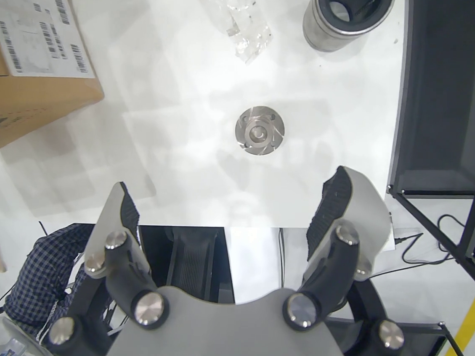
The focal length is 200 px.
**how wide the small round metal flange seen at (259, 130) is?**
2.3 in.

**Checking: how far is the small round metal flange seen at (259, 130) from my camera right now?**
9.2 in.

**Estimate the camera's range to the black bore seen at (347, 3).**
6.6 in.

